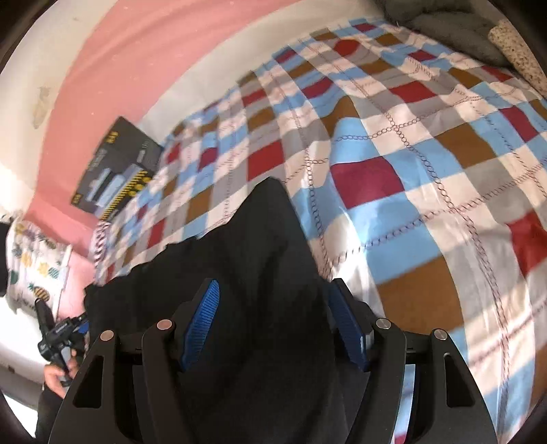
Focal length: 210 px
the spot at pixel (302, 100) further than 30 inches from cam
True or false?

false

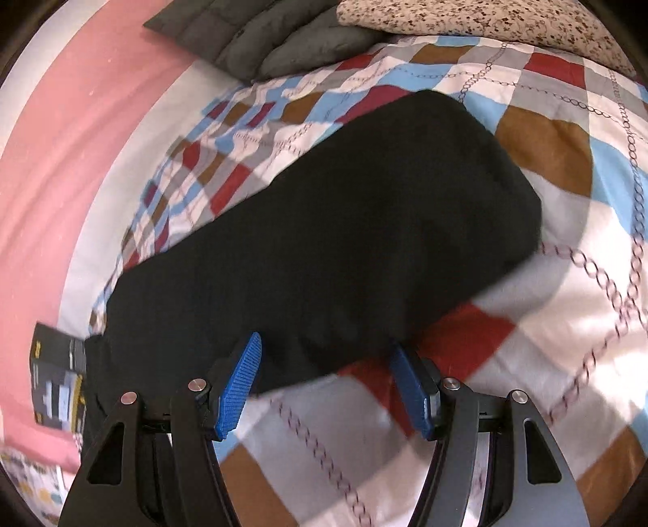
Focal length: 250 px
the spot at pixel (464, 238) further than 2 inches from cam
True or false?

true

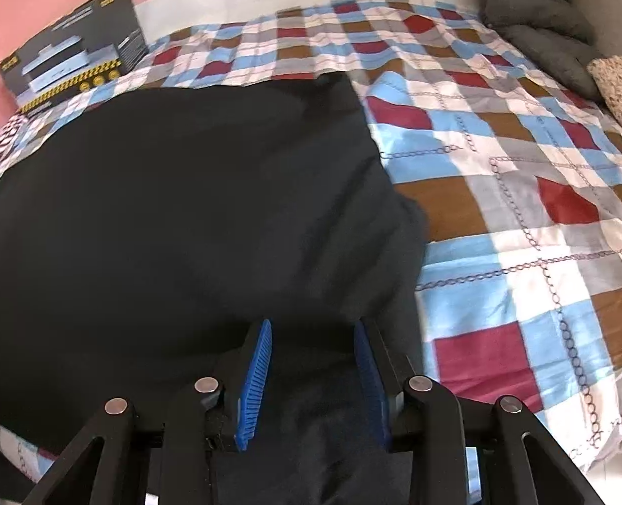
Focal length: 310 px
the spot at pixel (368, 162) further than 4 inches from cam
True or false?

true

